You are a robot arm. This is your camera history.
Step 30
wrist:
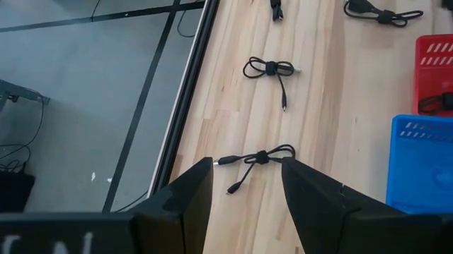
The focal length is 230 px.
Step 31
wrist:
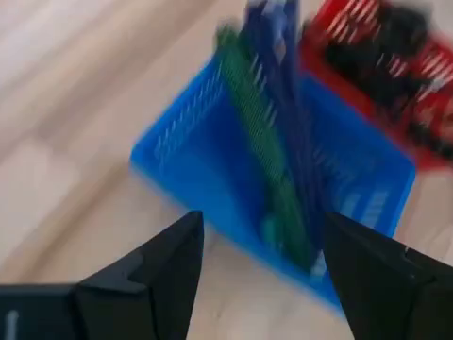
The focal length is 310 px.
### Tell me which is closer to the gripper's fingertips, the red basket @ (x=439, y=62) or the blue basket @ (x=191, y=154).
The blue basket

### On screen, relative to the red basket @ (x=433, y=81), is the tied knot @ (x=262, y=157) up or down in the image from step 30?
Down

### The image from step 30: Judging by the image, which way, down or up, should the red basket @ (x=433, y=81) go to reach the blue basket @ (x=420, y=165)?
Down

